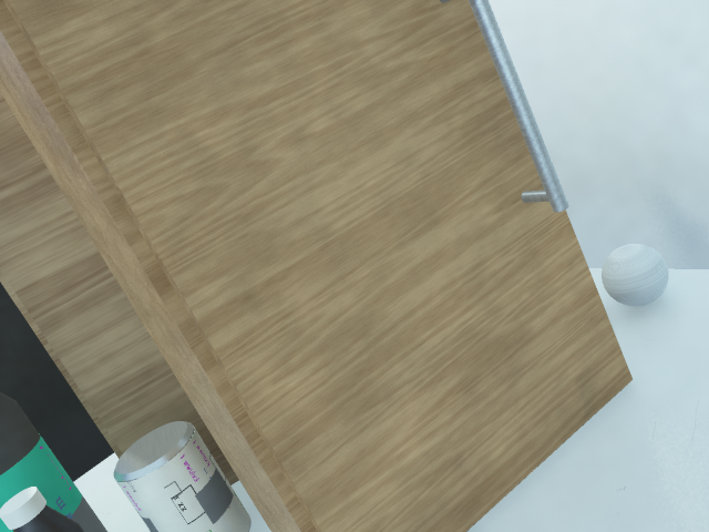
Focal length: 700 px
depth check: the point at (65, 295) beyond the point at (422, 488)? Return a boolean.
True
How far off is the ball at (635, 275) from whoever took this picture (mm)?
Maybe 624 millimeters.
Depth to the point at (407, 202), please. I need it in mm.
It's roughly 450 millimeters from the lens.
